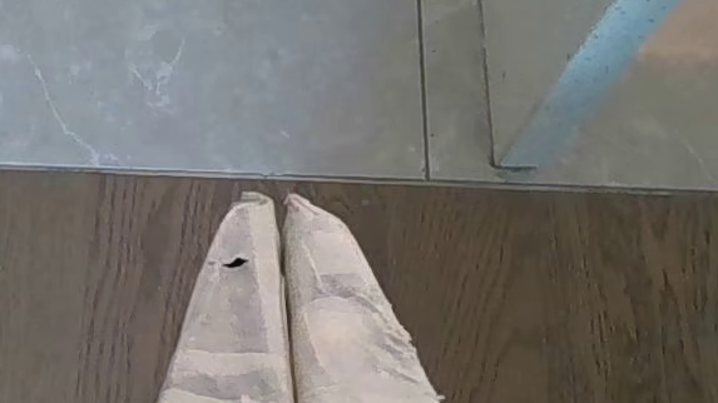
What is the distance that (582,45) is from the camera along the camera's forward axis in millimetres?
632

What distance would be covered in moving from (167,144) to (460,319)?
0.316m

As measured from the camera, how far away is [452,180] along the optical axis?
0.802 metres

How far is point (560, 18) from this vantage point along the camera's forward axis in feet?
2.200

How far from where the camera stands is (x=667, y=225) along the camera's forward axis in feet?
2.680

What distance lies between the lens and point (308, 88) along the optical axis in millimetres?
819

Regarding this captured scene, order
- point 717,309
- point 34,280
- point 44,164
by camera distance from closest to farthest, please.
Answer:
point 34,280, point 44,164, point 717,309

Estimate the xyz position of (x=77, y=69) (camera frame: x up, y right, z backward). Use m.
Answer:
(0.133, -0.281, -0.786)

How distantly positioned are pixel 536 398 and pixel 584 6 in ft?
1.066

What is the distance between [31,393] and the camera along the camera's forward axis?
65.0 cm

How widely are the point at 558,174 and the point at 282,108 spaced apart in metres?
0.268

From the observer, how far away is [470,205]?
2.604 feet

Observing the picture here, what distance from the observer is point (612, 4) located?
0.587m

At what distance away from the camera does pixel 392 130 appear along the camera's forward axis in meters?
0.814

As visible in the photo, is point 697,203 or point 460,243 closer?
point 460,243

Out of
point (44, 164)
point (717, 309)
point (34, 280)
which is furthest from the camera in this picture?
point (717, 309)

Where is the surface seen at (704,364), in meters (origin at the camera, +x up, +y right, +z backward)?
(-0.145, 0.296, -0.770)

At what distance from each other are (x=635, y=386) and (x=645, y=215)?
0.533 ft

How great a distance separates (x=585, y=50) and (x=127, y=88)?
41.5 cm

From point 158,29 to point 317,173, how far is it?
22.5 centimetres

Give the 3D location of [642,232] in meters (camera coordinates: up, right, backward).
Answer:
(-0.031, 0.254, -0.810)
